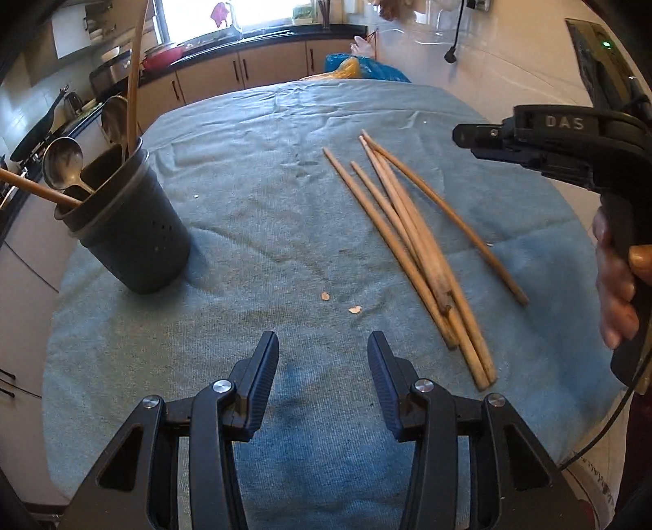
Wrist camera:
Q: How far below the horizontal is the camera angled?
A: 57 degrees
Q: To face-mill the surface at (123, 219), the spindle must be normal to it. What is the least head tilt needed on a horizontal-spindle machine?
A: 6 degrees
